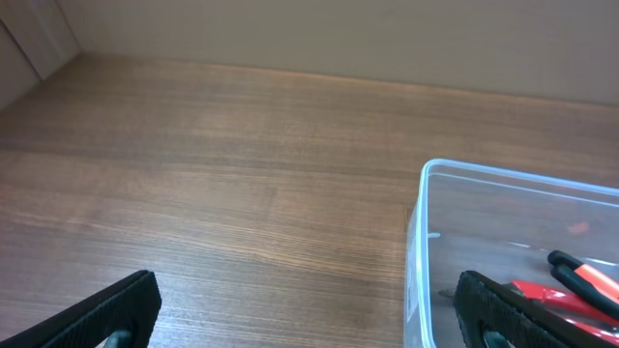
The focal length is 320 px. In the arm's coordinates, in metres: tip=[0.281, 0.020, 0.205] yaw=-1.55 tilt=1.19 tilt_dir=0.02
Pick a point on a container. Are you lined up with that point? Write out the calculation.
Container: at (497, 216)
Going straight down, the gripper lands: below the image
Gap right in the image: about 0.206 m
Gap up in the image: about 0.155 m
Image right, in the arm's axes = (cos(yaw), sin(yaw)) = (cos(-1.55), sin(-1.55)) = (0.021, -1.000)
Image up, in the arm's axes = (-sin(yaw), cos(yaw)) = (1.000, 0.021)
Move = gap right * image right + gap up * image up = 0.206 * (0.021, -1.000) + 0.155 * (1.000, 0.021) = (0.159, -0.203) m
Goal = tip + move = (0.281, 0.020) + (0.159, -0.203) = (0.440, -0.183) m
Length of the move = sqrt(0.159^2 + (-0.203)^2) = 0.258 m
Lined up (within 0.02 m)? 0.258 >= 0.02, so no
